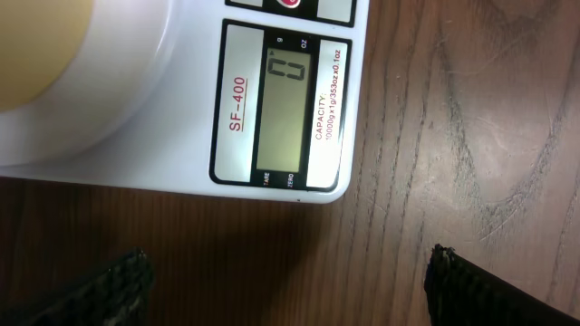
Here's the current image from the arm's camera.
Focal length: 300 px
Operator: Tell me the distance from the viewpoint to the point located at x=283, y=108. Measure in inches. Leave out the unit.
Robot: 5
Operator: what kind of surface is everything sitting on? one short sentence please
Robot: it's a dark brown surface with a wood grain.
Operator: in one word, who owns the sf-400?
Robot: unknown
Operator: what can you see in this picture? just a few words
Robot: a white digital scale, part of a round item, dark gripper tips
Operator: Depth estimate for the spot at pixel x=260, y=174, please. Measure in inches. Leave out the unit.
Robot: 5
